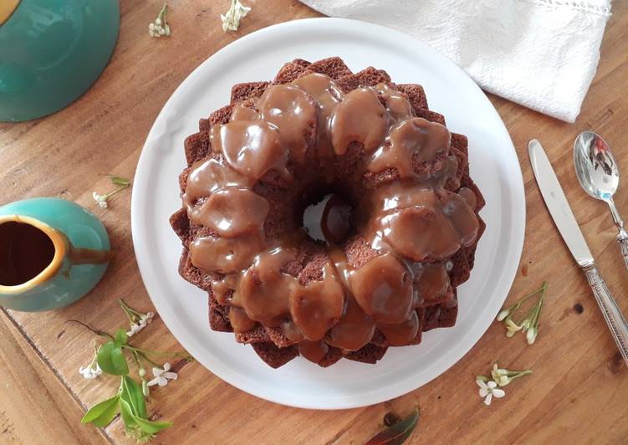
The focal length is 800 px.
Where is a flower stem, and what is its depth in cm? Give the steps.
Pixel: (156, 352)
Opposite edges: (122, 346), (189, 356)
Apparent size = sqrt((189 - 122)**2 + (356 - 346)**2) = 68 px
True size ~ 5.6 cm
Depth = focal length * true size / apparent size = 800 * 5.6 / 68 = 65.9 cm
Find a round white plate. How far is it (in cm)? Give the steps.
Pixel: (355, 55)
Opposite edges: (148, 289), (506, 132)
Apparent size = sqrt((506 - 148)**2 + (289 - 132)**2) = 391 px
True size ~ 31.6 cm
Depth = focal length * true size / apparent size = 800 * 31.6 / 391 = 64.7 cm
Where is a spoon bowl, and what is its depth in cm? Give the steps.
Pixel: (595, 166)
Opposite edges: (584, 131), (607, 202)
Apparent size = sqrt((607 - 584)**2 + (202 - 131)**2) = 75 px
True size ~ 6.1 cm
Depth = focal length * true size / apparent size = 800 * 6.1 / 75 = 65.1 cm
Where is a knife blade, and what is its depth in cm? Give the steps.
Pixel: (558, 204)
Opposite edges: (531, 140), (584, 266)
Apparent size = sqrt((584 - 531)**2 + (266 - 140)**2) = 137 px
True size ~ 11.3 cm
Depth = focal length * true size / apparent size = 800 * 11.3 / 137 = 66.0 cm
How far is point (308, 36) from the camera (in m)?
0.663
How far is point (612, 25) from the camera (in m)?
0.681
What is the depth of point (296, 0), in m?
0.680
